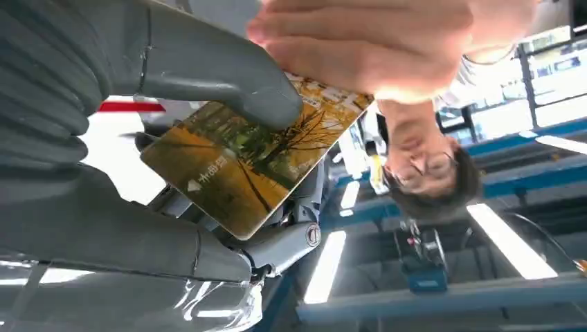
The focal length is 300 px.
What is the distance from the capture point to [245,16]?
264.3 cm

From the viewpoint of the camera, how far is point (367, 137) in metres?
1.765
